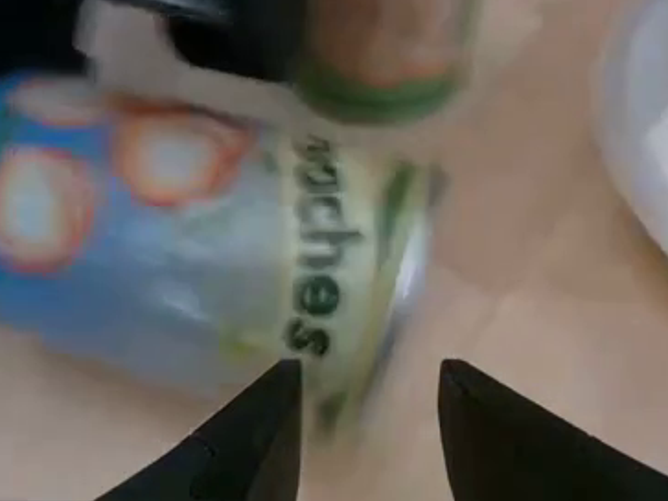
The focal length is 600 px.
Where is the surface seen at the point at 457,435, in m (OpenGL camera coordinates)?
(0.019, -0.029, -0.094)

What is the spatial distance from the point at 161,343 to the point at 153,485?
0.063 metres

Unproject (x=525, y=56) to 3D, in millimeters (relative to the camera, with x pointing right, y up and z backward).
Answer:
(72, 73, -230)

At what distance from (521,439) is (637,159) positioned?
0.343ft

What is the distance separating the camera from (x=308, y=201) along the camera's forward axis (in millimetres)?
115

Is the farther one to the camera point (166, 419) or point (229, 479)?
point (166, 419)

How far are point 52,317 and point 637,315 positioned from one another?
15.7 cm

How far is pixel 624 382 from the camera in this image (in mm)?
165

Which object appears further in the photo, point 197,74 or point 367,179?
point 197,74

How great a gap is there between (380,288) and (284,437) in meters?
0.043

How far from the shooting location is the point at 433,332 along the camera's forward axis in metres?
0.171

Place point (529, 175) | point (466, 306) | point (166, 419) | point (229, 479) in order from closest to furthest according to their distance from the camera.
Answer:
point (229, 479)
point (166, 419)
point (466, 306)
point (529, 175)

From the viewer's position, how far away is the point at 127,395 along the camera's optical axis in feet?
0.516

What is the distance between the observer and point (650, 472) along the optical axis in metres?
0.066

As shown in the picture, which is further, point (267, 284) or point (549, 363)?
point (549, 363)

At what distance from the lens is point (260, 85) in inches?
8.56

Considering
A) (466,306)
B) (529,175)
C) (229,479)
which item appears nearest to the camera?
(229,479)

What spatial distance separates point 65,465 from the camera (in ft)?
0.483

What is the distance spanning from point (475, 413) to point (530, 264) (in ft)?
0.351

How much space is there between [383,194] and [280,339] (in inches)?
1.38

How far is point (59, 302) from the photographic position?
119mm

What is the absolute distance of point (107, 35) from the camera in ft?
0.752

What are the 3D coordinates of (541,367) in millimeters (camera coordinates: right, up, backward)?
(58, -33, -166)
